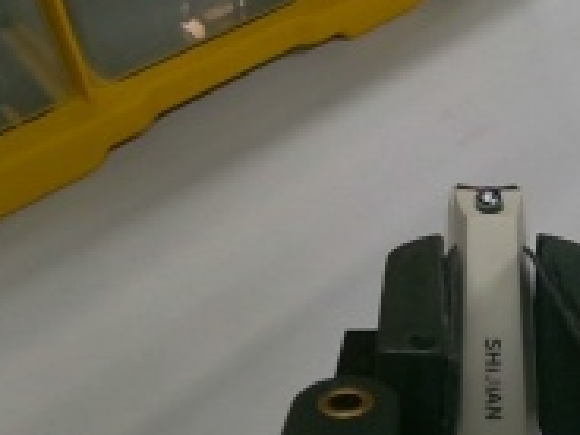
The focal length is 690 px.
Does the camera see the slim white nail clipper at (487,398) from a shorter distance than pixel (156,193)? Yes.
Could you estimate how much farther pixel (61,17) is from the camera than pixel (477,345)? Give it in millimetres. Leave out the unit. 173
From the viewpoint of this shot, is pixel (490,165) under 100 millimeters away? No.
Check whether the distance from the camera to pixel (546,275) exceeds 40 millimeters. Yes.
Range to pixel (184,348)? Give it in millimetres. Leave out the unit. 248
